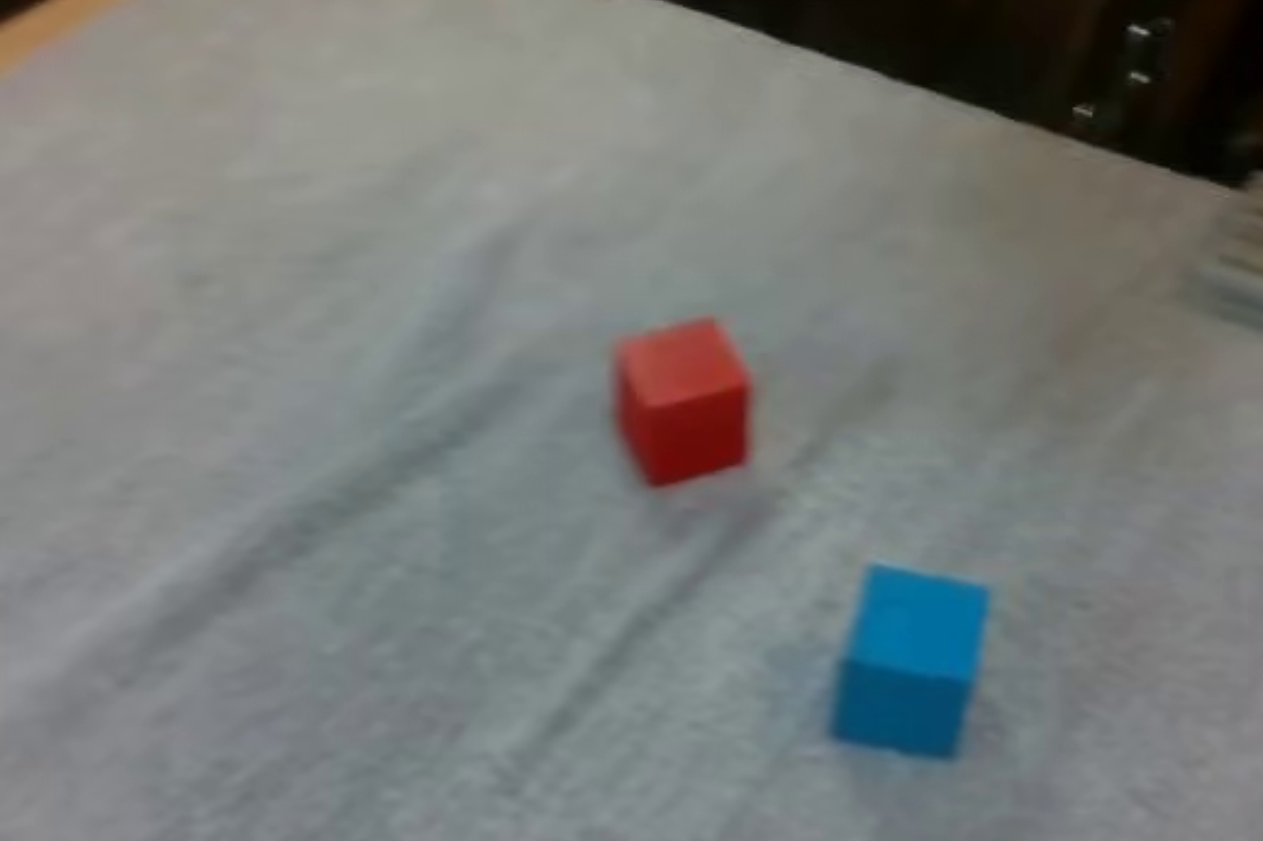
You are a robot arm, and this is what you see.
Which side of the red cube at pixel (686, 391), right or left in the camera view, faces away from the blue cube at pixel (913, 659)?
left
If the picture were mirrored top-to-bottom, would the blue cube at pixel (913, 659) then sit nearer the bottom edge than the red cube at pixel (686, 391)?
no
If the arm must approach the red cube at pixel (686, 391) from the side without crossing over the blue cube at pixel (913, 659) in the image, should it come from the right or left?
left
